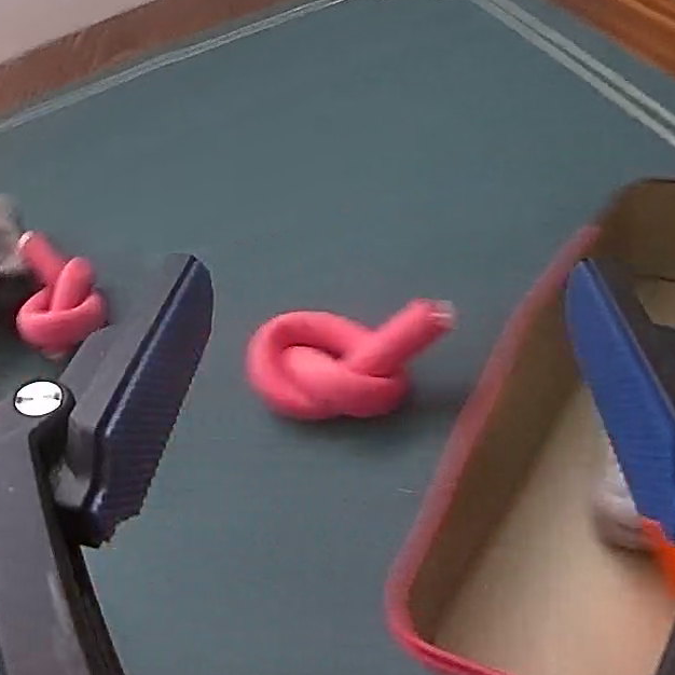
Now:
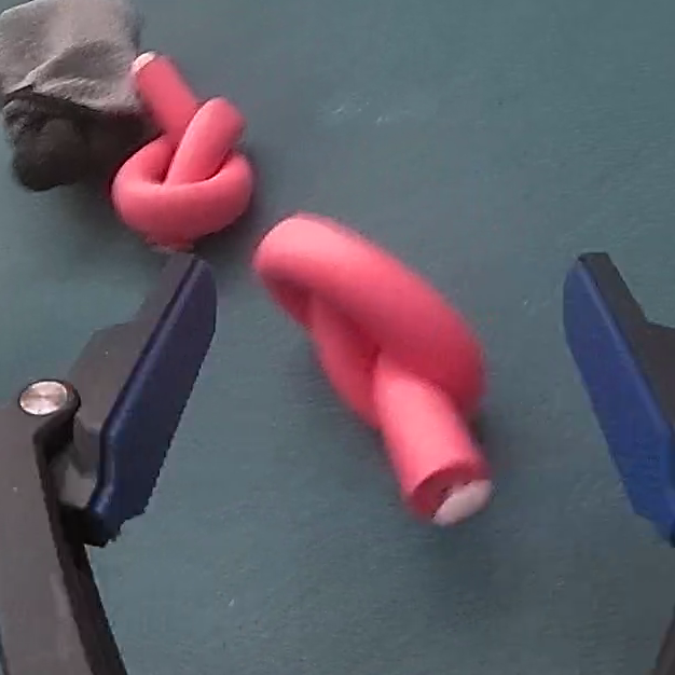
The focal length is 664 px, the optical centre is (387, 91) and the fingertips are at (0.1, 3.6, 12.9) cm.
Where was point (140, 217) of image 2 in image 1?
[37, 336]
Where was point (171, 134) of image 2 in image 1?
[51, 282]
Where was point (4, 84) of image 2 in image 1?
out of view
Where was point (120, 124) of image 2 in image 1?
[16, 282]
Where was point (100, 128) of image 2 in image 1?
[4, 286]
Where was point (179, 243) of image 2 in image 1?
[64, 349]
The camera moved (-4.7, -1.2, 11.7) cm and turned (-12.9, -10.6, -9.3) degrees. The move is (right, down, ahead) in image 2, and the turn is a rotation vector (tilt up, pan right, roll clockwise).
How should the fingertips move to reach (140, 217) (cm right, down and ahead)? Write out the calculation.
In image 1: (37, 336)
Lens distortion: too large to triangulate
Depth by eye ≈ 19.5 cm
Right of the camera ≈ -7.7 cm
Down from the camera ≈ 3.9 cm
Offset = (right, down, depth) - fingertips = (-7.7, 3.9, 19.5) - (0.1, 3.6, 12.9) = (-7.8, 0.3, 6.6) cm
Is that point where the fingertips would close? no
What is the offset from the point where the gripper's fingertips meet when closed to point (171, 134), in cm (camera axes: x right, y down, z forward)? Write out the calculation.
In image 1: (51, 282)
Lens distortion: too large to triangulate
Depth by eye ≈ 22.5 cm
Right of the camera ≈ -7.6 cm
Down from the camera ≈ 1.5 cm
Offset = (right, down, depth) - fingertips = (-7.6, 1.5, 22.5) - (0.1, 3.6, 12.9) = (-7.7, -2.1, 9.6) cm
Is that point where the fingertips would close? no
